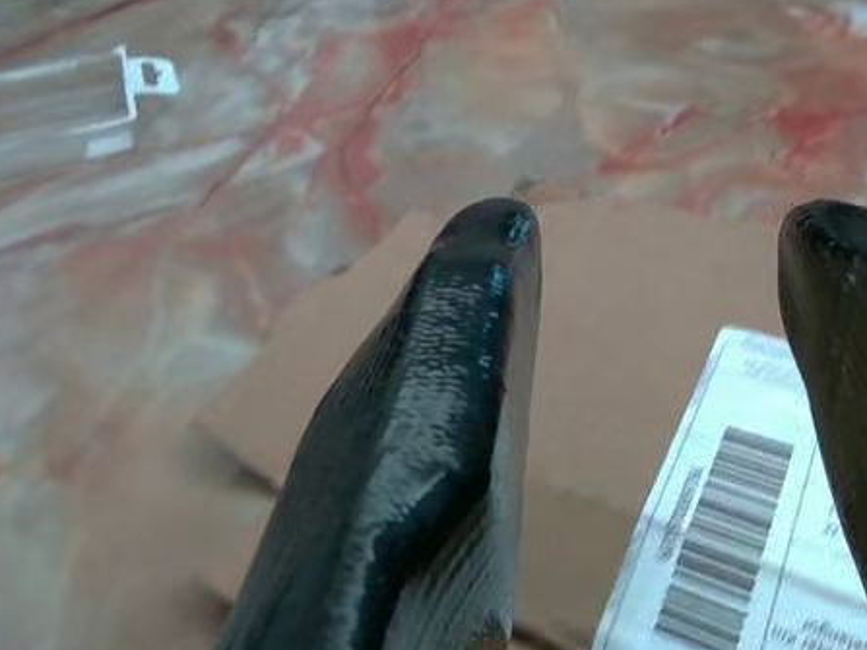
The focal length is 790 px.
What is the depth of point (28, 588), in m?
0.179
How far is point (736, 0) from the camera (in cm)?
44.6
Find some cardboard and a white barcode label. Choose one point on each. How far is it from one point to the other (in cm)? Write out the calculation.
Cardboard: at (646, 282), depth ≈ 23.4 cm
White barcode label: at (703, 612), depth ≈ 14.8 cm
Gap across the image ≈ 6.0 cm
Depth gap = 23.4 − 14.8 = 8.6 cm
Straight-line distance = √(gap across the image² + depth gap²) = √(6.0² + 8.6²) = 10.5 cm
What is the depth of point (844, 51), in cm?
38.0
